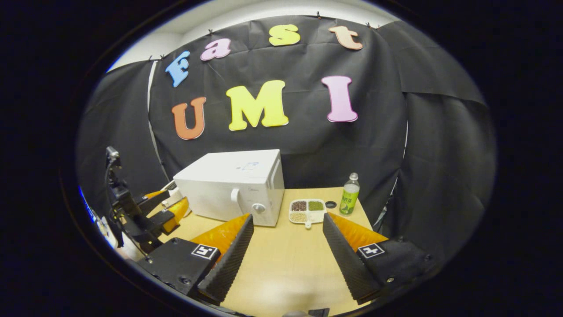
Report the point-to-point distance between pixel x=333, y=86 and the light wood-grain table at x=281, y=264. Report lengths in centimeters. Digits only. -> 92.4
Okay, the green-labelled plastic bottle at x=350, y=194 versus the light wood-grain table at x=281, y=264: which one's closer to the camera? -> light wood-grain table
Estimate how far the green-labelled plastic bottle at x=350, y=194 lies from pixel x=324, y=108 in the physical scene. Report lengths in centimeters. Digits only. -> 51.7
